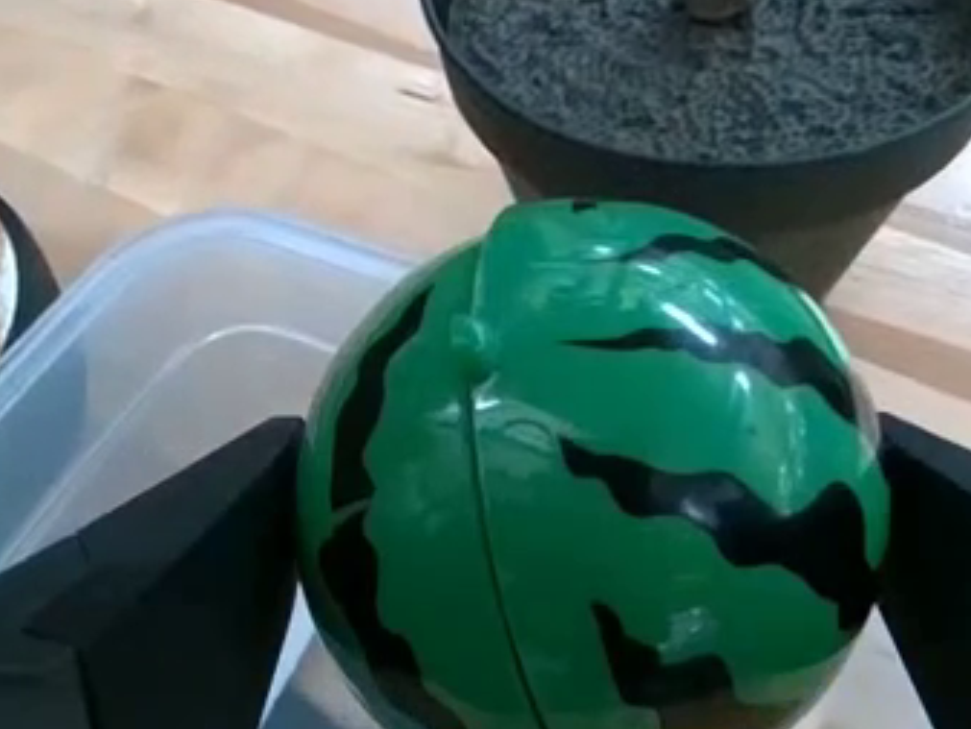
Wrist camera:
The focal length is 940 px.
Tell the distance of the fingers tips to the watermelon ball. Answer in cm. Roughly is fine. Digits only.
3
